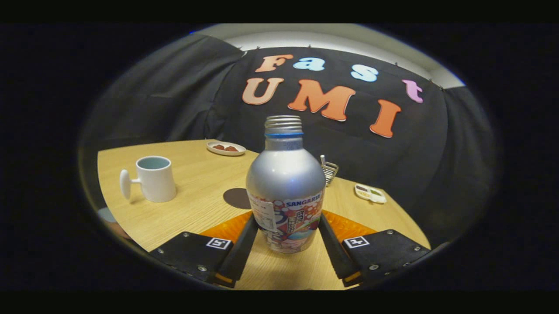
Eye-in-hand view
I need to know: is the silver metal bottle at (x=285, y=183) nearer the camera than the compartment dish at (x=370, y=193) is? Reply YES or NO.
YES

I need to know which is nearer the camera, the dark round coaster at (x=235, y=198) or the point at (x=282, y=225). Tell me briefly.
The point at (x=282, y=225), by the look of it.

Guess how far the wooden table at (x=196, y=205) is from the lens. (in mm) Tell me briefly.
About 250 millimetres.

Which has the lower depth value, the point at (x=309, y=242) or the point at (x=267, y=101)? Tell me briefly.
The point at (x=309, y=242), I think.

Which of the point at (x=400, y=175) and the point at (x=398, y=219) is at the front, depth-wise? Answer in a sentence.
The point at (x=398, y=219) sits closer.

Is the distance from the camera to the point at (x=188, y=162) greater than the distance to the point at (x=291, y=56)? Reply YES or NO.
NO

